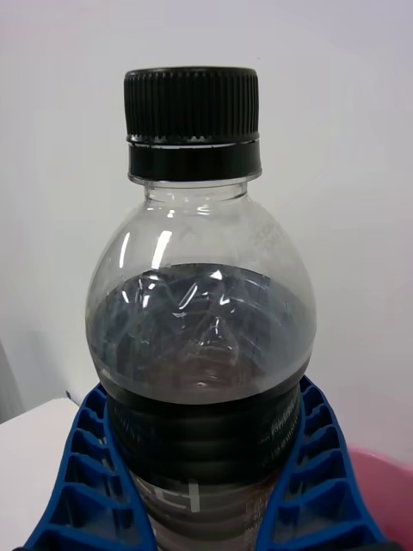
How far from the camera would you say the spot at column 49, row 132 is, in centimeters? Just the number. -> 61.7
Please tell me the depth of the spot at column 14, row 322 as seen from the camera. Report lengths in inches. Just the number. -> 45.8
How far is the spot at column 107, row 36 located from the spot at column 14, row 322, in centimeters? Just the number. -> 101.6
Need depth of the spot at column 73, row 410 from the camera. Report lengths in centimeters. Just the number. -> 82.7
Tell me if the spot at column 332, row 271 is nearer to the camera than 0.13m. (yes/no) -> No.
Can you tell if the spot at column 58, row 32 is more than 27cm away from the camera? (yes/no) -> Yes.
